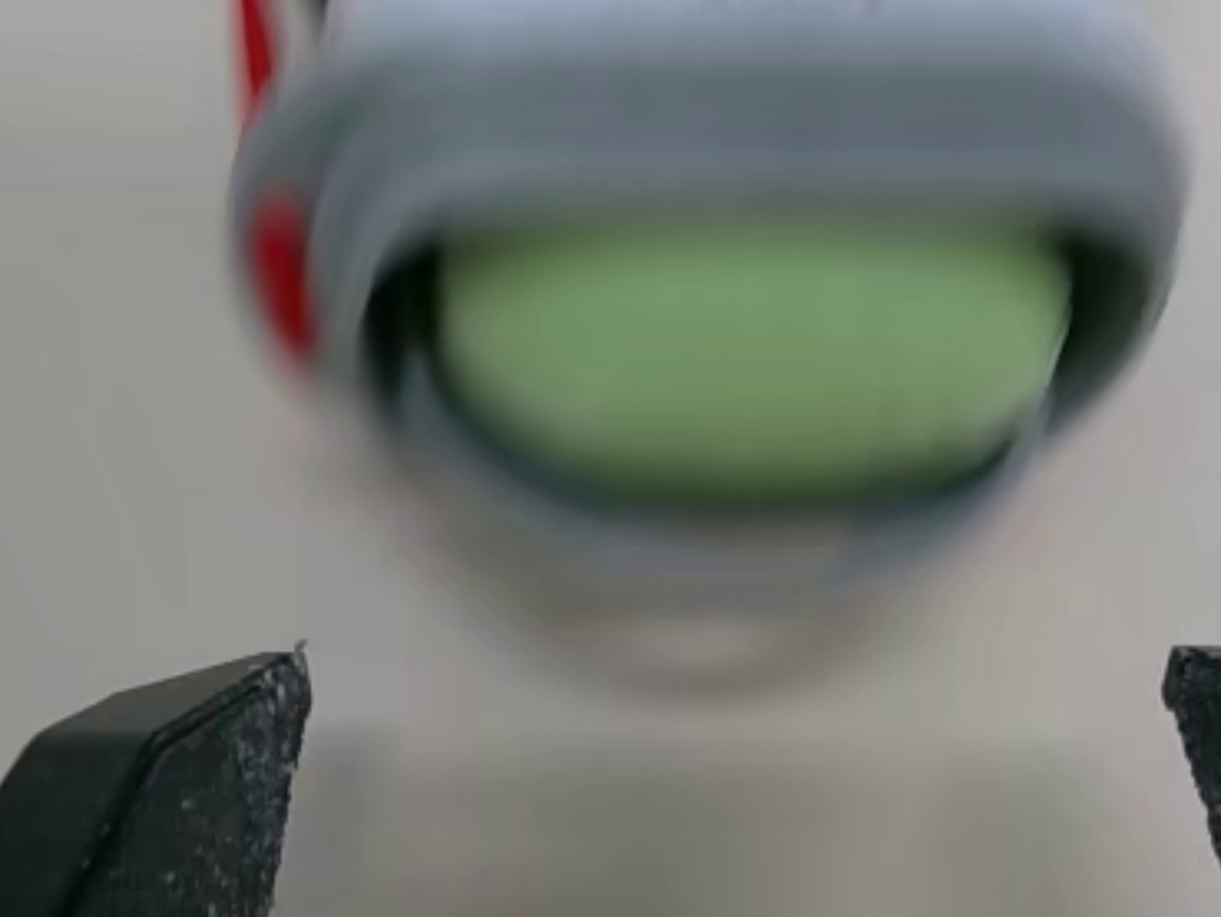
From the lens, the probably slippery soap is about 94 mm away.
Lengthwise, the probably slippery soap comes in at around 47 mm.
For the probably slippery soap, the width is 21 mm.
